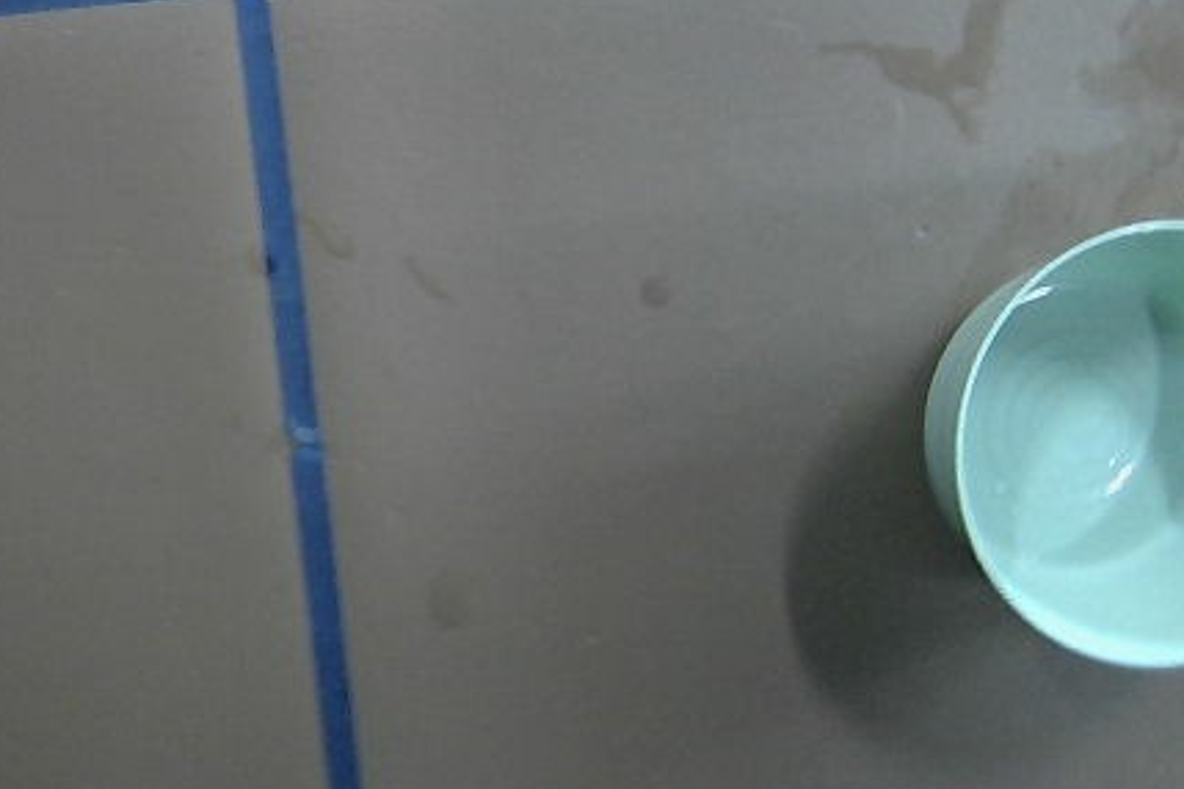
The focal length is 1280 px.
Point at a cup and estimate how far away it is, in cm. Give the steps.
Location: (1130, 401)
Opposite edges: (1127, 227), (1127, 663)
Span in the image = 663 - 227 = 436 px
Real span ~ 12.2 cm
Depth = focal length * real span / span in the image = 1280 * 12.2 / 436 = 35.8 cm
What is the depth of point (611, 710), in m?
0.379
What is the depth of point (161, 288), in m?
0.365
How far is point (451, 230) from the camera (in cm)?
37.1
